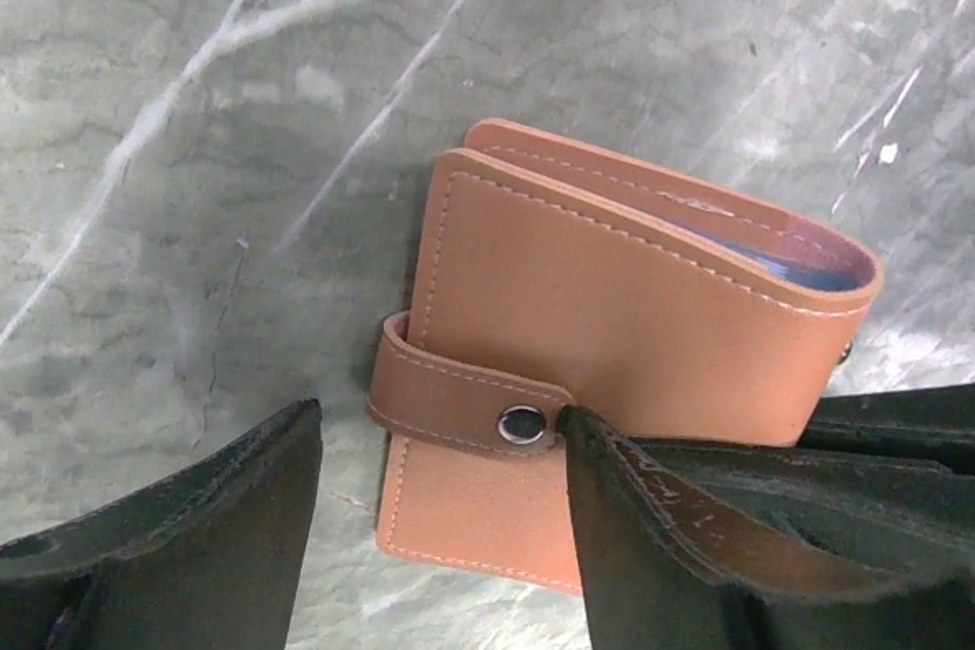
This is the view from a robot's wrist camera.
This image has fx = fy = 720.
Q1. Relative to the gripper, how far over to the left or right is the card holder at (618, 346)?
1: 3 cm to the left 2: 3 cm to the right
A1. 2: 3 cm to the right

